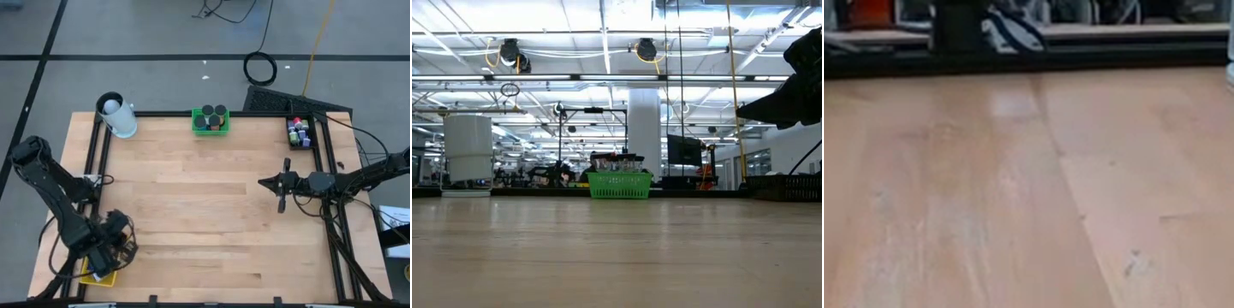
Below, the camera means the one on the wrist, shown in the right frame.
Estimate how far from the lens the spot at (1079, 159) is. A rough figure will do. 0.50 m
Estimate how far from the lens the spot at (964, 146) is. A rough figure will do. 0.52 m
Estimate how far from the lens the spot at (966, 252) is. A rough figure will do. 0.38 m
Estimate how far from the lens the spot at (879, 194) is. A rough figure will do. 0.45 m
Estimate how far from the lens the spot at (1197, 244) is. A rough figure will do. 0.39 m
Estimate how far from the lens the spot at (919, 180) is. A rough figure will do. 0.47 m
